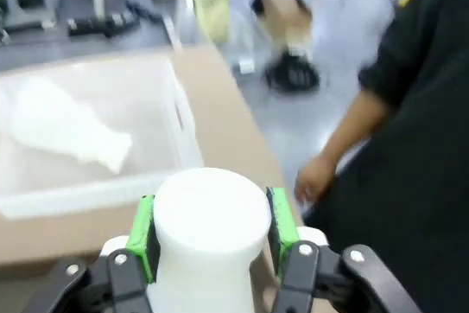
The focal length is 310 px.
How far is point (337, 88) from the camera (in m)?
2.02
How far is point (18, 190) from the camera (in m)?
0.40
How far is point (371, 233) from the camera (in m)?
0.41
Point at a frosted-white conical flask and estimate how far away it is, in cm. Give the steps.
Location: (212, 213)
Endpoints: (161, 245), (260, 251)
Size in pixels = sqrt((260 - 161)^2 + (251 - 245)^2) = 99 px
Physical size: about 4.1 cm
Depth = focal length * physical size / size in pixels = 310 * 4.1 / 99 = 12.8 cm
